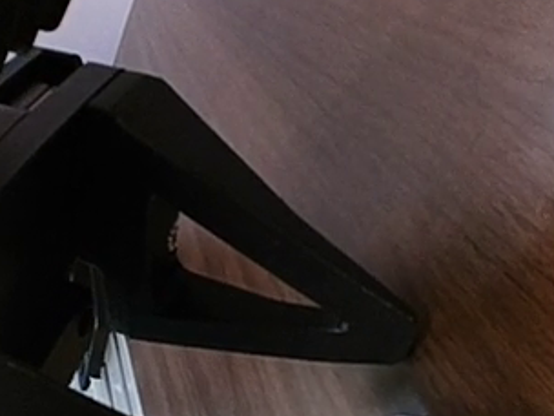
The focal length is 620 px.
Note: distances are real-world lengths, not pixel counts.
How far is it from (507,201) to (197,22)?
245mm

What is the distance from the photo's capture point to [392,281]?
0.138 meters

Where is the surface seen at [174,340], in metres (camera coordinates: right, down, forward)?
(-0.025, 0.032, 0.148)

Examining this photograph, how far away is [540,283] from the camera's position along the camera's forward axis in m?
0.101

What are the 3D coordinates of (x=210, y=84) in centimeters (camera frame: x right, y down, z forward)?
(-3.1, -5.6, 28.0)

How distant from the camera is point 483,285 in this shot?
0.371 feet

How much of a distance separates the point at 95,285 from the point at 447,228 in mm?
82

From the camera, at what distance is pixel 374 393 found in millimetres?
137

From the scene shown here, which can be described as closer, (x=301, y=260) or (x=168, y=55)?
(x=301, y=260)

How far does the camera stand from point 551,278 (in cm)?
9.9

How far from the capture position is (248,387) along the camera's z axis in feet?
0.639

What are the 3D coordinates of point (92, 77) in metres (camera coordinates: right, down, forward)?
(-0.039, -0.028, 0.125)

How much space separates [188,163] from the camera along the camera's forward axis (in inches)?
4.63

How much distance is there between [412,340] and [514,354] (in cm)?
2.6

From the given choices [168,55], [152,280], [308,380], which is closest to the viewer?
[152,280]

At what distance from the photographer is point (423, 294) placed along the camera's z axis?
128mm

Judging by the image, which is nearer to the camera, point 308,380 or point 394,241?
point 394,241

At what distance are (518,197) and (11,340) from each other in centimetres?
10.4

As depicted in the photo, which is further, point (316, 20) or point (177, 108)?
point (316, 20)

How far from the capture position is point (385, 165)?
0.149 metres

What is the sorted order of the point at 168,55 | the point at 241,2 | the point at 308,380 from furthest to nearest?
the point at 168,55
the point at 241,2
the point at 308,380

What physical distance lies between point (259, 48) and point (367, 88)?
0.275ft

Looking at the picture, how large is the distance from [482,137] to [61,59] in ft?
0.305
